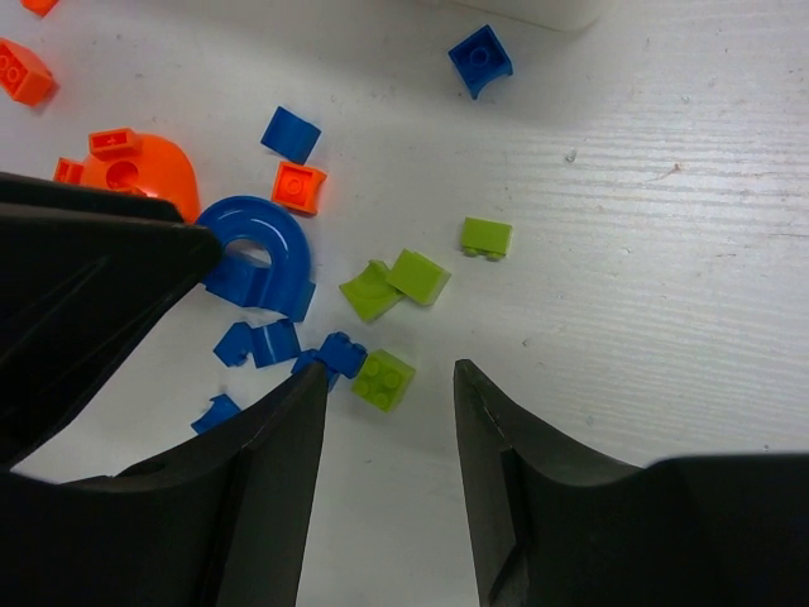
A tool is carried from the blue brick @ (291, 135) straight over to the lime green brick @ (484, 237). Does it head left or right in the picture?
[A] left
[B] right
[B]
In image coordinates where x increases rightward, what sign, negative or positive, does the horizontal displacement from the lime green brick @ (484, 237) to the blue brick @ (291, 135) have?
[A] negative
[B] positive
[A]
